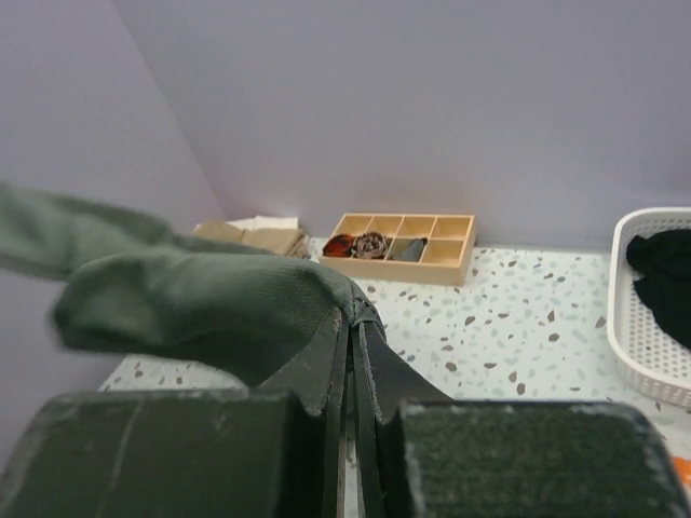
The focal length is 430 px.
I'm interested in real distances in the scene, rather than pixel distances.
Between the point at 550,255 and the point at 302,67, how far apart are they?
602 mm

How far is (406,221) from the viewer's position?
0.952 meters

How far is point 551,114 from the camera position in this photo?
0.696 meters

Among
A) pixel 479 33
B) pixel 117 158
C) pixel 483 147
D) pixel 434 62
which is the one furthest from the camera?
pixel 117 158

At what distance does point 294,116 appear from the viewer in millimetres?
895

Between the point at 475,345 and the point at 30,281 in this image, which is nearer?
the point at 475,345

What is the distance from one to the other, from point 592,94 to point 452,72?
21.9 centimetres

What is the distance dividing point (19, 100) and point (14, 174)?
0.132m

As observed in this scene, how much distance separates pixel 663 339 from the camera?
0.635 meters

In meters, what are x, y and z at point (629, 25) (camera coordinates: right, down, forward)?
(0.377, -0.328, 0.573)

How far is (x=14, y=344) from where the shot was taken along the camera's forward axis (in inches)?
30.37

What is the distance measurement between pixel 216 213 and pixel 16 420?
649 mm

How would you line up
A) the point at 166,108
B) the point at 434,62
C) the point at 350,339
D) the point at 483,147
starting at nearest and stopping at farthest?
the point at 350,339
the point at 434,62
the point at 483,147
the point at 166,108

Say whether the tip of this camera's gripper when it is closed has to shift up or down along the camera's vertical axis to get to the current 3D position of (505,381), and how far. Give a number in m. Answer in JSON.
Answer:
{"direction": "down", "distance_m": 0.163}

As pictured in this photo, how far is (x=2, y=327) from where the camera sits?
753mm

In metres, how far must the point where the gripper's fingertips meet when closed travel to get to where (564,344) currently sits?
0.639

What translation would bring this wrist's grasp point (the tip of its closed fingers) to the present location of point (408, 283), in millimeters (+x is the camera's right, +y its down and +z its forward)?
(113, 18, 724)

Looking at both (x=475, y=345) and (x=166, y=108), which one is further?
(x=166, y=108)

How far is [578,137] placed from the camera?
0.703 meters

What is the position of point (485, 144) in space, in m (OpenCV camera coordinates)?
(0.240, -0.223, 0.776)

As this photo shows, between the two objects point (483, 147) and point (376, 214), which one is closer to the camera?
point (483, 147)

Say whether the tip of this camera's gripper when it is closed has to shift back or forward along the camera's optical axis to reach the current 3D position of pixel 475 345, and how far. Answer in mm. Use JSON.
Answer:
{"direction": "forward", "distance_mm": 574}

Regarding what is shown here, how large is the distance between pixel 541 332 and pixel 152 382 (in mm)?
748

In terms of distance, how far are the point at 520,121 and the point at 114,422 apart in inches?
31.37

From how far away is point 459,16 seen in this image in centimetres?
64.7

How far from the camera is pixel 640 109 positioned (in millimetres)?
639

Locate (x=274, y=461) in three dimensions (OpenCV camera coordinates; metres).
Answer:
(-0.006, 0.015, 0.032)
